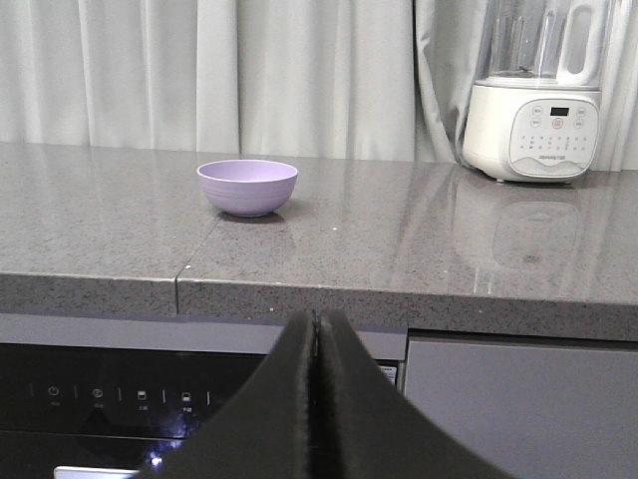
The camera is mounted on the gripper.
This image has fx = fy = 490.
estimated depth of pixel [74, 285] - 48 centimetres.
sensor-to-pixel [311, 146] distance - 108 centimetres.
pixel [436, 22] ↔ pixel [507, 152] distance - 33 centimetres.
